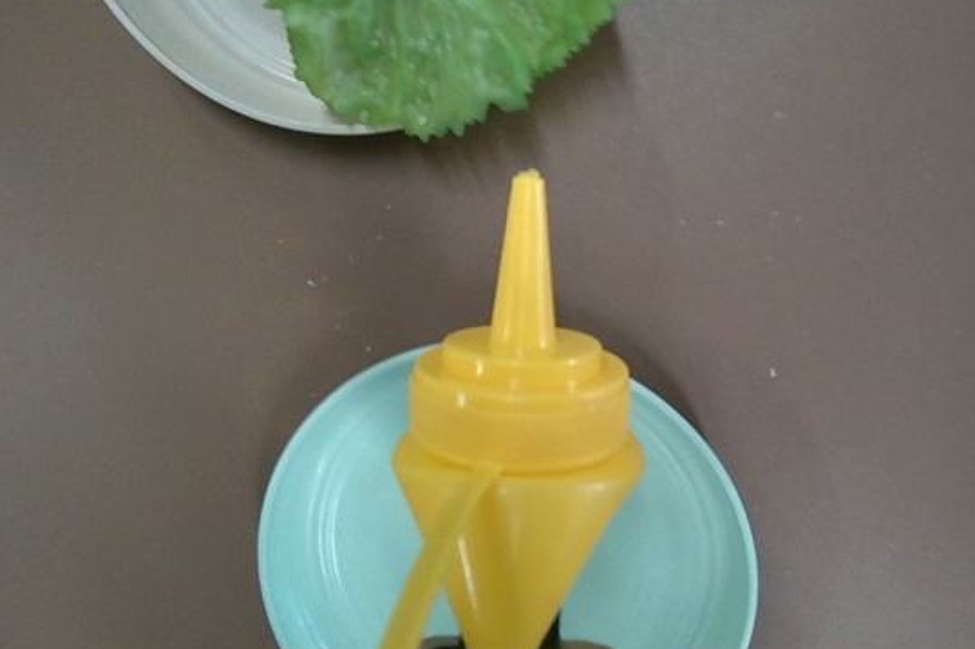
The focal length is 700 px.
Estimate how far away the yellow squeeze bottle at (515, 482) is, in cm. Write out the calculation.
Real size ≈ 4.1 cm
Edges: (404, 437), (609, 520)
Size in pixels = √((609 − 404)² + (520 − 437)²) = 221 px
Depth = focal length × real size / size in pixels = 700 × 4.1 / 221 = 13.0 cm
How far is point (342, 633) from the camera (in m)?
0.302
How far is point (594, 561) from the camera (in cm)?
29.1
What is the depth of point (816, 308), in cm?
26.9
